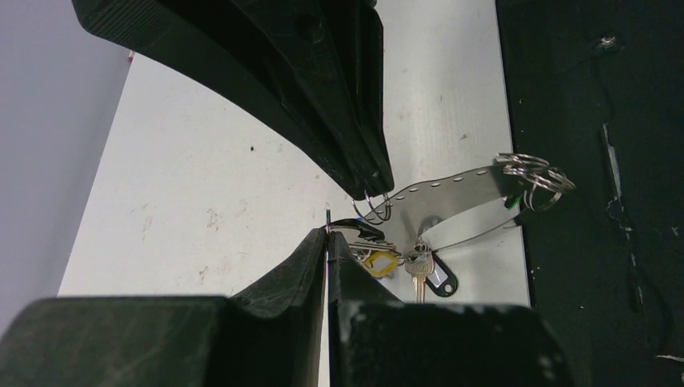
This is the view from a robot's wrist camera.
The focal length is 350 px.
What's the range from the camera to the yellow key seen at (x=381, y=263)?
206 millimetres, roughly.

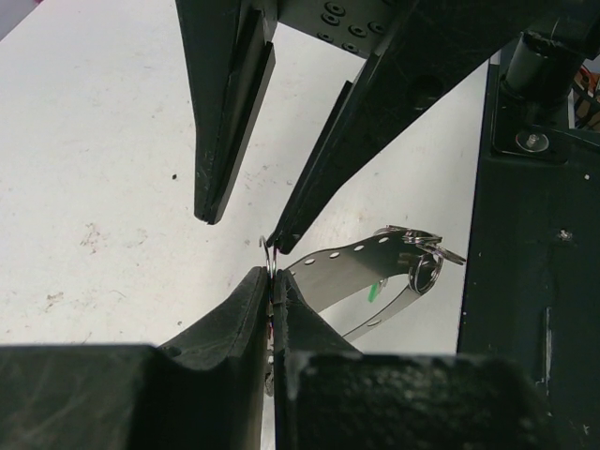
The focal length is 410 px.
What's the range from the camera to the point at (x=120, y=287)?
367 millimetres, roughly.

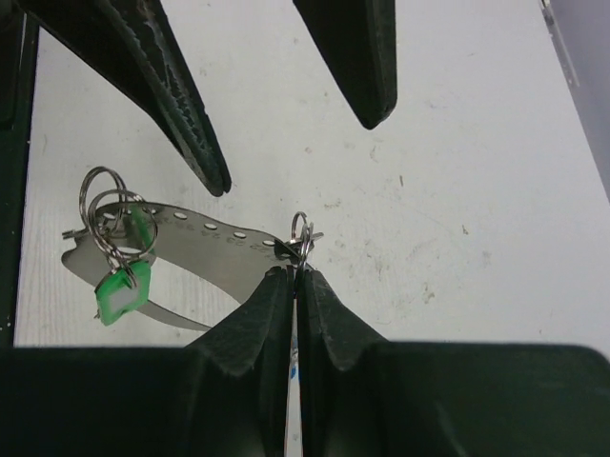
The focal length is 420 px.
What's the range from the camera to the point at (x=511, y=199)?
511 millimetres, roughly.

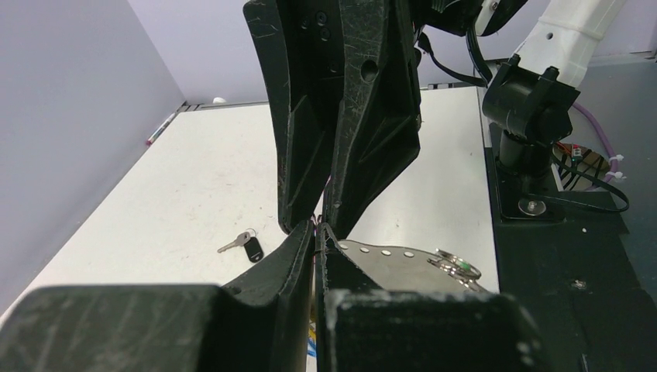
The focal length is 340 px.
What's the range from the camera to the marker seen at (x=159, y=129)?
840 millimetres, roughly.

